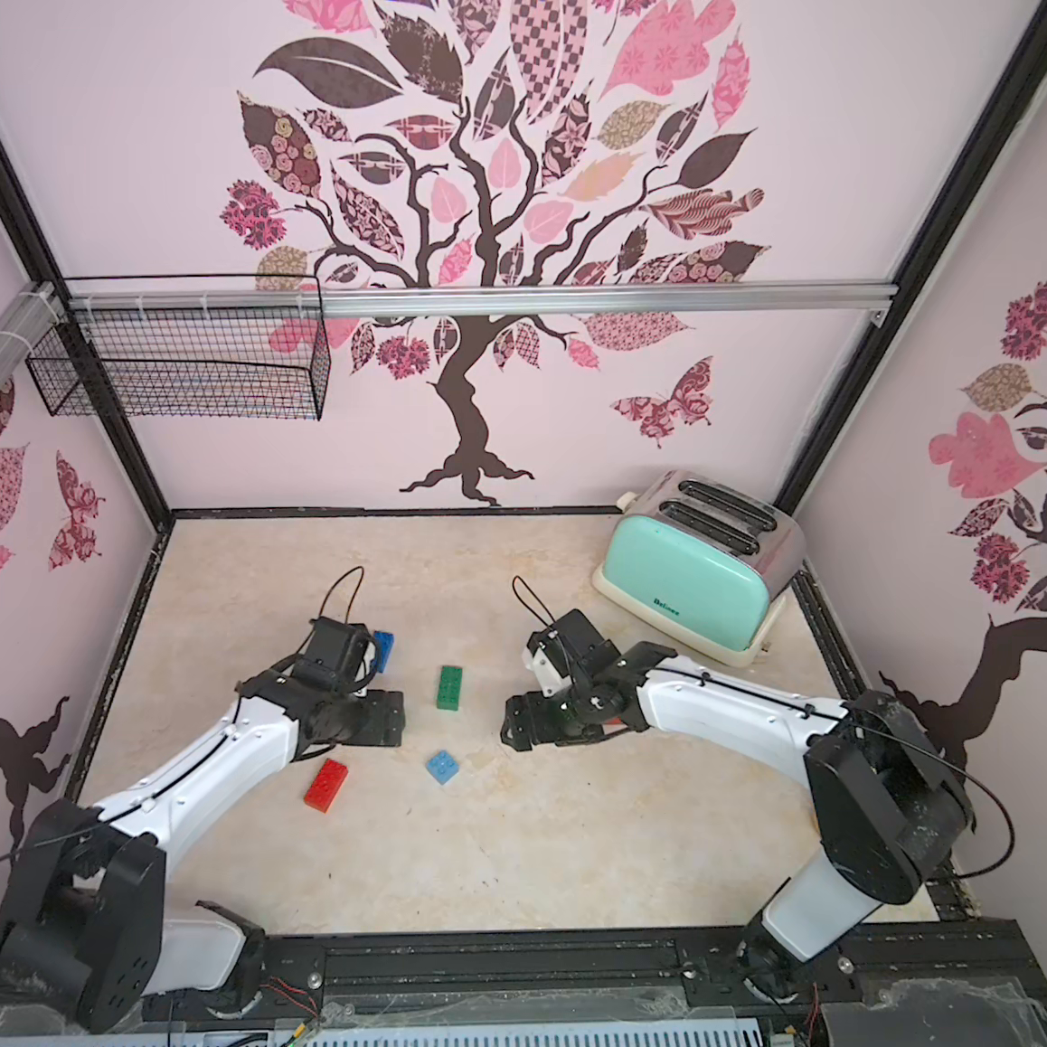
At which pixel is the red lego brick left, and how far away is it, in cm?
(322, 792), 88.0 cm
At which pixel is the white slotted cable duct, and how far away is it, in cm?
(731, 1043), 71.8 cm
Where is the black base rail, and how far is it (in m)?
(957, 979), 0.755 m
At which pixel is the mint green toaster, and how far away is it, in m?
(712, 566), 0.925 m
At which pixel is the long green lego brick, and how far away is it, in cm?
(450, 682), 99.1 cm
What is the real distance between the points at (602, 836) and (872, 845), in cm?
44.5
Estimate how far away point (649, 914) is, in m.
0.806
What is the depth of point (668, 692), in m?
0.609
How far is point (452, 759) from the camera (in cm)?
92.2
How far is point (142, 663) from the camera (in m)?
1.026
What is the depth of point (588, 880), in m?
0.831
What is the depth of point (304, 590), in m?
1.121
